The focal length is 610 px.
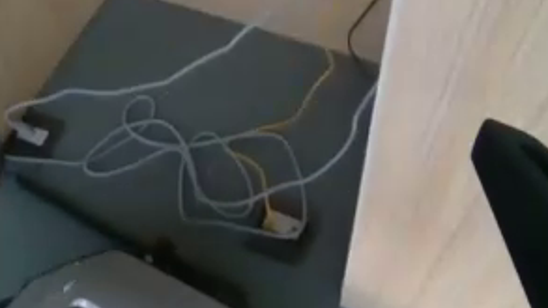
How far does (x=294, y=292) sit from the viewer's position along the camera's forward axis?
1085 mm

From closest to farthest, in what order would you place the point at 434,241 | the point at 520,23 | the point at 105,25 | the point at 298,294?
the point at 520,23 → the point at 434,241 → the point at 298,294 → the point at 105,25

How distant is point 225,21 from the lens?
1.32m

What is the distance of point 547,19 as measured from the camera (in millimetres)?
314

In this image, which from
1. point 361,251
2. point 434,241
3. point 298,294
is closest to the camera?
point 434,241

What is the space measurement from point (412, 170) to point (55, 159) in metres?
0.93

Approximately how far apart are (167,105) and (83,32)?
0.28 meters

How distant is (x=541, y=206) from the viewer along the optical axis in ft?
0.35

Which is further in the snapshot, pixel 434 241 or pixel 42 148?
pixel 42 148

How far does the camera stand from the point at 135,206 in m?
1.19

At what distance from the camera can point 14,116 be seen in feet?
4.07

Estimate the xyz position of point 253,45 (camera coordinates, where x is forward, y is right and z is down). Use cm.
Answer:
(128.9, -4.6, -22.5)

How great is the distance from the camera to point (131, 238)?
1.16m

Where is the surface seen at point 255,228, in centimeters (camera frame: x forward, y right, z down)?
(114.1, -3.7, 13.9)

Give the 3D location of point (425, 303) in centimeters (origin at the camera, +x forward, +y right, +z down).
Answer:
(80.6, 18.9, 19.0)

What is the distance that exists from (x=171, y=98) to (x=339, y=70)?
343 mm

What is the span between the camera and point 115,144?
1.24 meters

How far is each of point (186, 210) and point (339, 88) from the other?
381 millimetres

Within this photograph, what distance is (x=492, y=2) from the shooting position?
1.047 feet

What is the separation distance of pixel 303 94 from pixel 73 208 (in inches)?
20.04

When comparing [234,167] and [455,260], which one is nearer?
[455,260]

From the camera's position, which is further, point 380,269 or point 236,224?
point 236,224

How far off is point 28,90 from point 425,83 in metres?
1.05
